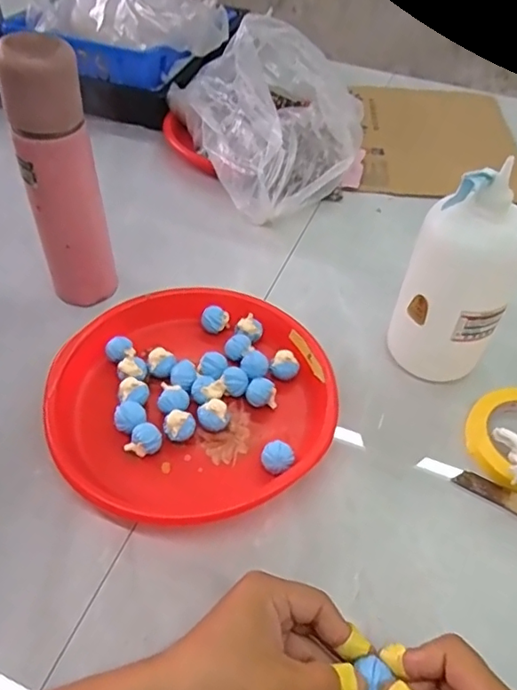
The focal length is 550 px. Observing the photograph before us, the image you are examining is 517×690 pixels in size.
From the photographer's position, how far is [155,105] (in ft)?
2.72

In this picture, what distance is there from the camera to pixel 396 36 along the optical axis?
1930 millimetres

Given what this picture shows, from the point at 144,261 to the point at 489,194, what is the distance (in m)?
0.42

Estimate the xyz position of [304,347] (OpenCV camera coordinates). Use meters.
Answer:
(0.045, 0.003, 0.544)

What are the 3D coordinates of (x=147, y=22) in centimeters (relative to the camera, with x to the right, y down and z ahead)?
(-15.9, -46.4, 79.9)

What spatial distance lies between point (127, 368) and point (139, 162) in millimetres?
416

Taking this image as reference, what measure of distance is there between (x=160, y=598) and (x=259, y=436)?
15.7 cm

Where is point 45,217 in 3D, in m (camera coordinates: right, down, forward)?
(-0.198, -0.119, 0.515)

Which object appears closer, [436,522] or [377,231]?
[436,522]

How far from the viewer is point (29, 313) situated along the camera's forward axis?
591mm

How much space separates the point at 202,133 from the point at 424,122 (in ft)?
1.26

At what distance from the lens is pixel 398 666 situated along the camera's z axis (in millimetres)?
334

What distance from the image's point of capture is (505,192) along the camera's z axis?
1.423ft

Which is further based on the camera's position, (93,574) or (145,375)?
(145,375)

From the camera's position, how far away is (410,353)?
553 mm

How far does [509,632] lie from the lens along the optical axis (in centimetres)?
39.7

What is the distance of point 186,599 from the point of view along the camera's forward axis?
41.3cm

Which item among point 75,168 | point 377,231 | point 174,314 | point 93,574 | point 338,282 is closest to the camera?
point 93,574

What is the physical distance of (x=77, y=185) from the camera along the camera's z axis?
50.9cm

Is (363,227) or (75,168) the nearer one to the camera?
(75,168)

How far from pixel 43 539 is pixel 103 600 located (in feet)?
0.23

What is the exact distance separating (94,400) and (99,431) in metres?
0.03

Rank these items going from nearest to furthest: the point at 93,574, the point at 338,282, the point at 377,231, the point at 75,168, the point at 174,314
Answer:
1. the point at 93,574
2. the point at 75,168
3. the point at 174,314
4. the point at 338,282
5. the point at 377,231
